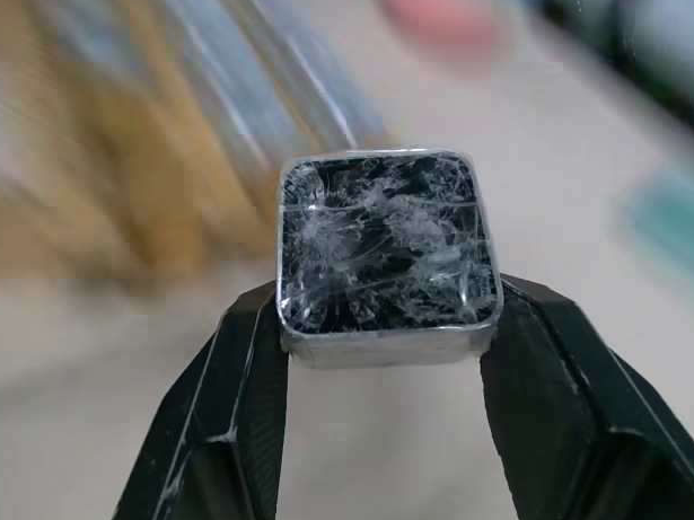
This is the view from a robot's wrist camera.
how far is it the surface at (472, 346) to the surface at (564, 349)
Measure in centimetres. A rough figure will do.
~2 cm
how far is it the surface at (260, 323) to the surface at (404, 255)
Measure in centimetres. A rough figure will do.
~3 cm
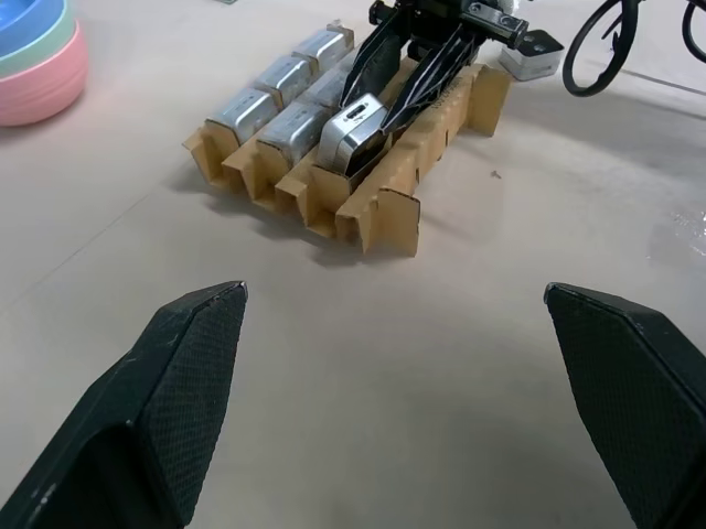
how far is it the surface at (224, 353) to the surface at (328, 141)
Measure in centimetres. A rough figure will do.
~19 cm
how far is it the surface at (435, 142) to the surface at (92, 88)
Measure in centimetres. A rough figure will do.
~33 cm
